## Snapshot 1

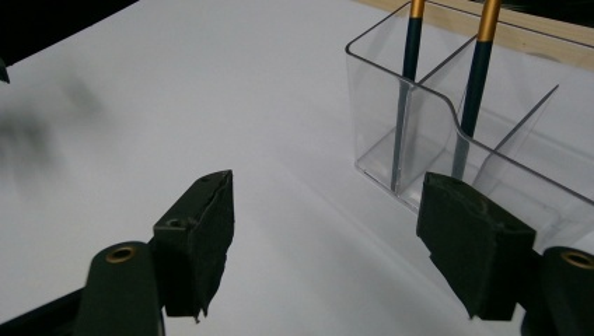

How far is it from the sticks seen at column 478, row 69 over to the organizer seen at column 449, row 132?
4.5 centimetres.
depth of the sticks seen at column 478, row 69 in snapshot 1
15.3 centimetres.
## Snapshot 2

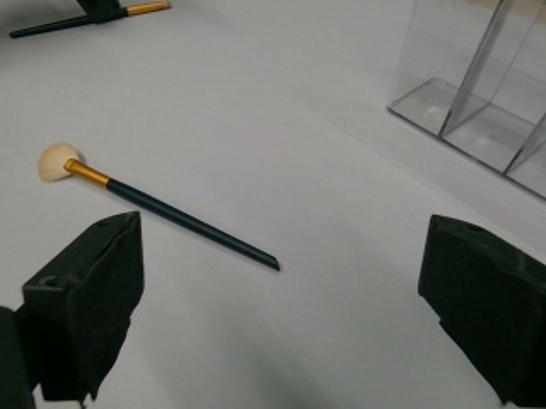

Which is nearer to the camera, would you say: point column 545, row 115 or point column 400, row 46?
Point column 545, row 115.
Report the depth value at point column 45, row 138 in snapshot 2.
24.0 centimetres.
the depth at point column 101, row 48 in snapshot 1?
44.5 centimetres.
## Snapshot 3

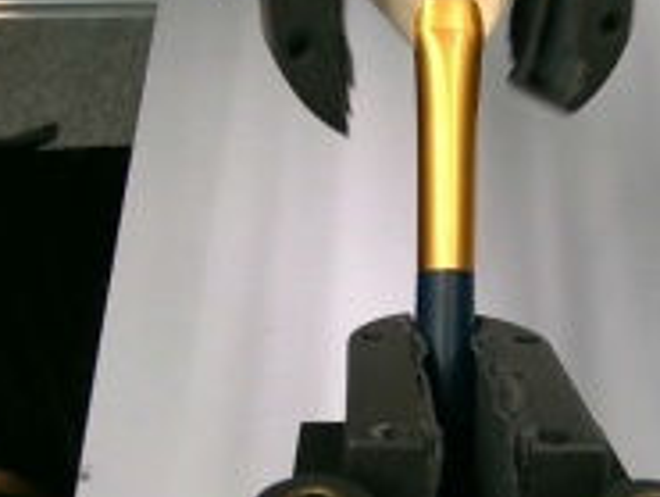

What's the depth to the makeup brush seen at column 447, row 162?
9.4 centimetres.
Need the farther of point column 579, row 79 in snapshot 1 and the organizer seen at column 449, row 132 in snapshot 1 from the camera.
Point column 579, row 79 in snapshot 1.
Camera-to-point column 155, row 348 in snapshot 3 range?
20.4 centimetres.
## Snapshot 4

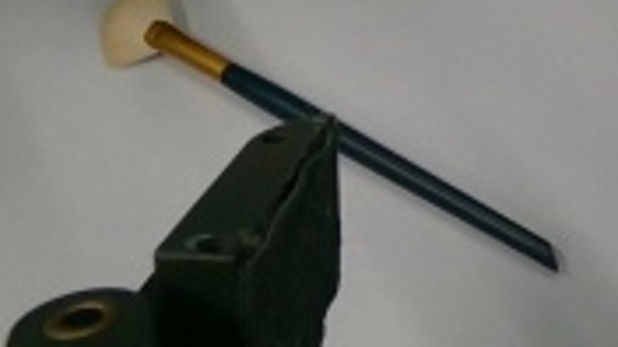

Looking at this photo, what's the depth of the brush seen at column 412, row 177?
18.4 centimetres.
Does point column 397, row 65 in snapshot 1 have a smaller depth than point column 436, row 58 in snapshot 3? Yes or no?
No.
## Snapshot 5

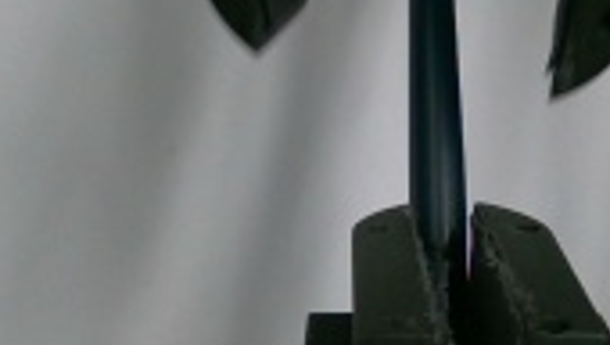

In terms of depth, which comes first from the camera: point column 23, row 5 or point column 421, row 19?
Point column 421, row 19.
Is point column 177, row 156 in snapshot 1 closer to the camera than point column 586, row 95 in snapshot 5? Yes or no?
No.
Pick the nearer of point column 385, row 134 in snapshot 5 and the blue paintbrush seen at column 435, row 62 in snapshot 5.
The blue paintbrush seen at column 435, row 62 in snapshot 5.
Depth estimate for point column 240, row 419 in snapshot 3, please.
19.1 centimetres.
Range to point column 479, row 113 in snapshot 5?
21.0 centimetres.
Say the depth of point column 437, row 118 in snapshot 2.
22.8 centimetres.
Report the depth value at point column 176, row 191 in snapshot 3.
22.9 centimetres.
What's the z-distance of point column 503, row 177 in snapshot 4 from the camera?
18.1 centimetres.
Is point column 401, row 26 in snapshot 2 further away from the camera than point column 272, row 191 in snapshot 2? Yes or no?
Yes.
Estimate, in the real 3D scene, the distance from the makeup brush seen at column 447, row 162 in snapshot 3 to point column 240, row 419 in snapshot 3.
11.6 centimetres.
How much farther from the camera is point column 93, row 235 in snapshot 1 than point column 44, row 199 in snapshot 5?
4.0 centimetres.
